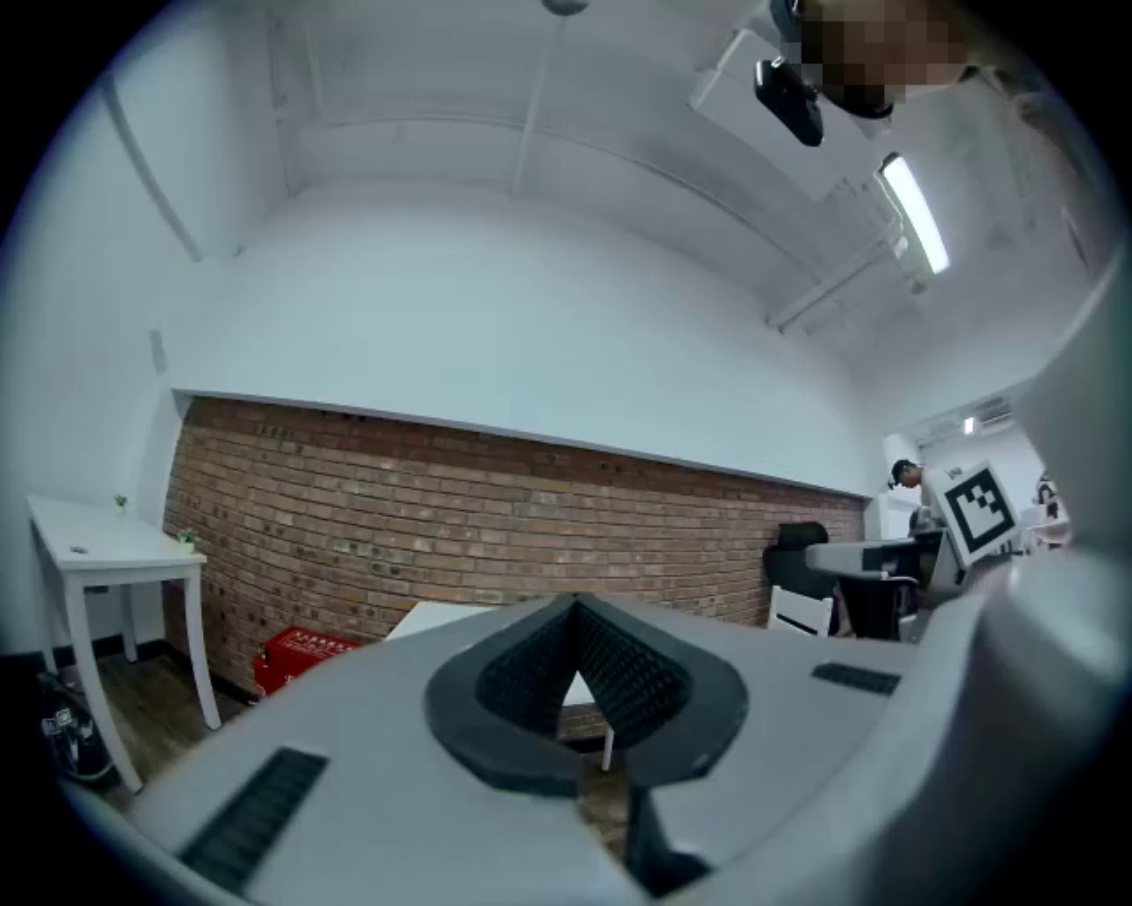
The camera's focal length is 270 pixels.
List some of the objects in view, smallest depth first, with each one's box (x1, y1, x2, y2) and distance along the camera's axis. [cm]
1. white side table: [386, 602, 614, 772], 71.6 cm
2. black office chair: [762, 522, 838, 635], 119.8 cm

